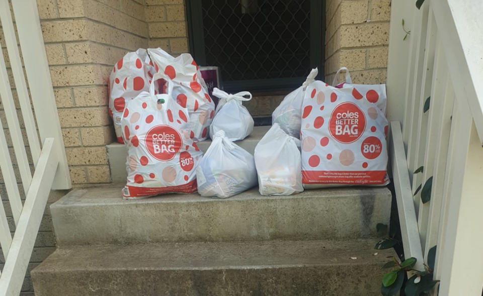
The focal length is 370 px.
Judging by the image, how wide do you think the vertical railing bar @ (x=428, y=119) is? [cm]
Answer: 4.1
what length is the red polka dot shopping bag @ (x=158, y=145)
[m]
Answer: 0.430
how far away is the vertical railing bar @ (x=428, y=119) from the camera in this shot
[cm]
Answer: 106.4
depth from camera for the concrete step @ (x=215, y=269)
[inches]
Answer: 45.6
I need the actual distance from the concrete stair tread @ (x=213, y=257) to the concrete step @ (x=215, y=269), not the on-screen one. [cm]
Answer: 6.9
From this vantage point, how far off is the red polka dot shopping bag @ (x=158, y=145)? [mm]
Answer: 1326
